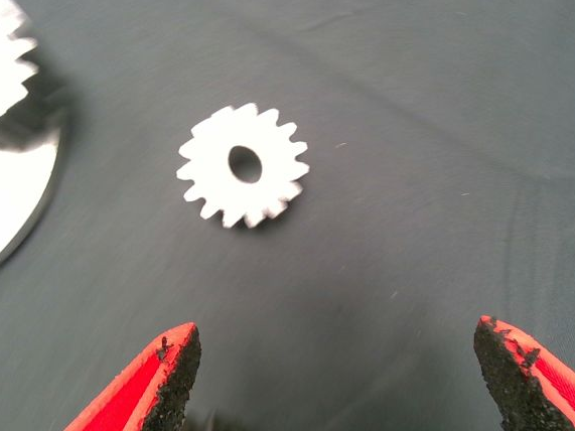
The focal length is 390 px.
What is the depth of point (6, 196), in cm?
14.3
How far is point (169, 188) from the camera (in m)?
0.160
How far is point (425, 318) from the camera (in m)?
0.176
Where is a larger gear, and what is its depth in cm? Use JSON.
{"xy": [230, 129], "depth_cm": 14.2}
